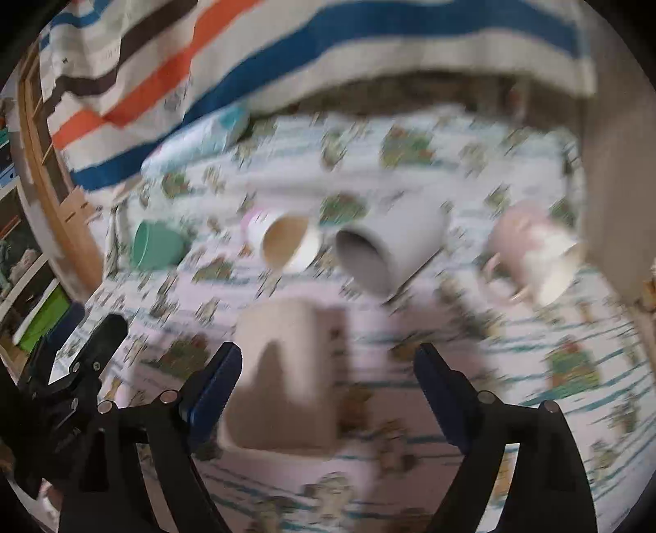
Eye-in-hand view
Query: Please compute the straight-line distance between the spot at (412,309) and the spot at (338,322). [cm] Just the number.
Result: 7.3
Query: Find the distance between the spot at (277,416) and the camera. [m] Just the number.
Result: 0.117
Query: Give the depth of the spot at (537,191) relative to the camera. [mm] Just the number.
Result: 276
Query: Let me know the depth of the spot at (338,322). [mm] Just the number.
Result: 239
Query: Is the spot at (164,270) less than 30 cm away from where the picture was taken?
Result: no
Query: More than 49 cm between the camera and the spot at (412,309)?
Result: no
